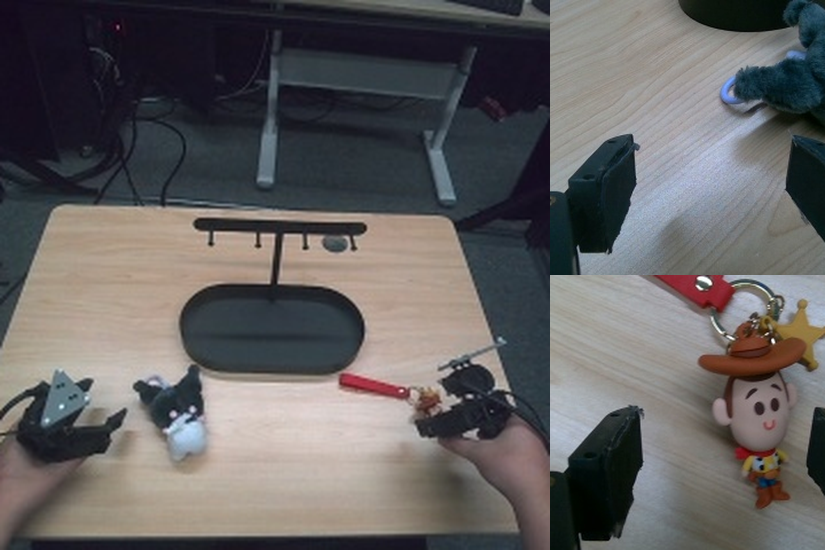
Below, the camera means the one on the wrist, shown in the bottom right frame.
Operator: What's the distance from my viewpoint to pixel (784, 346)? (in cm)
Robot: 10.3cm.
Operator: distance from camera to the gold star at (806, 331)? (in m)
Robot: 0.120m.
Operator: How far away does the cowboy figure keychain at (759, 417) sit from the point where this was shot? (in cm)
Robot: 10.6cm.
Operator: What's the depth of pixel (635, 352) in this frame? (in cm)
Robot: 13.4cm.
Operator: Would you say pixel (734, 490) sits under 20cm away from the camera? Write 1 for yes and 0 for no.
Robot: 1
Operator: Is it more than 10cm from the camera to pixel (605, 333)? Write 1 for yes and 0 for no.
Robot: 1
